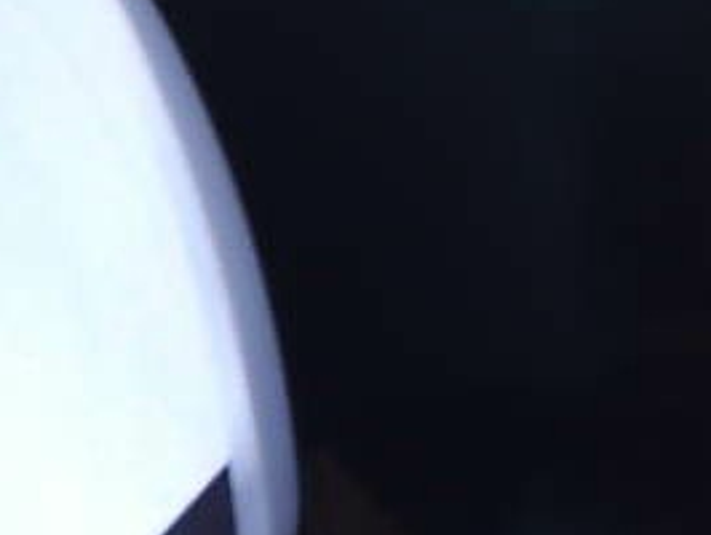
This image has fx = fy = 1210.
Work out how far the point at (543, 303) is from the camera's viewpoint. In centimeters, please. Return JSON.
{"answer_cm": 12.4}
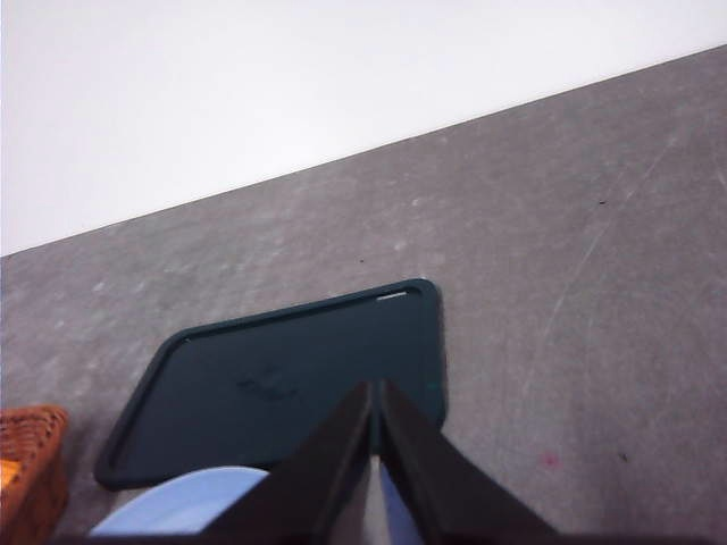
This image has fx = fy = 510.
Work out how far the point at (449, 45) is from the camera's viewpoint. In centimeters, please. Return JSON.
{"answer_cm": 67.7}
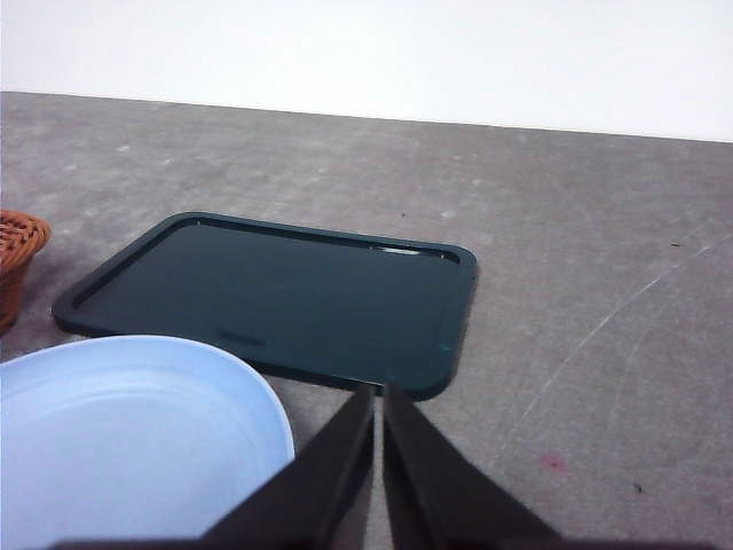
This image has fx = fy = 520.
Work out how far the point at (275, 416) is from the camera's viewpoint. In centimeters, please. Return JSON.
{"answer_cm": 25.2}
